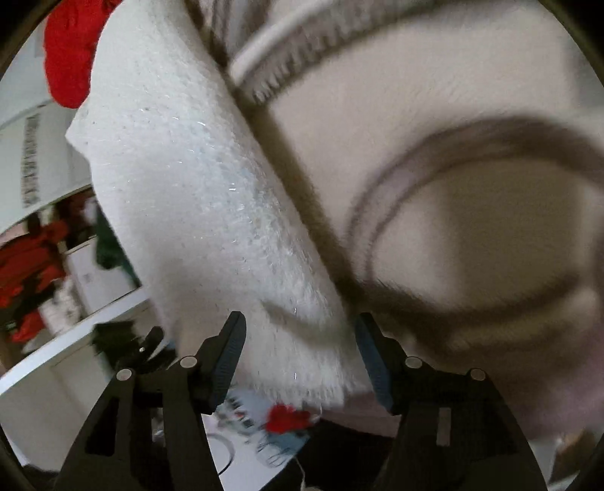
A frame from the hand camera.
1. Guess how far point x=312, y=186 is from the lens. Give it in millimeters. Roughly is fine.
roughly 114 mm
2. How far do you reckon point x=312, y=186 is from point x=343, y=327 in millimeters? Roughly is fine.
roughly 77 mm
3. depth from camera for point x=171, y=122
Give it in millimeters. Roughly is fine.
roughly 107 mm
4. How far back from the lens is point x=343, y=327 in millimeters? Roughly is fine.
roughly 124 mm
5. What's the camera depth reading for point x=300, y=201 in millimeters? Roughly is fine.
roughly 124 mm
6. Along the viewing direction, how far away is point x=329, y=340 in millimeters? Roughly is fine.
roughly 126 mm
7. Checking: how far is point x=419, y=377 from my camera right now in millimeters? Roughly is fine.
roughly 67 mm
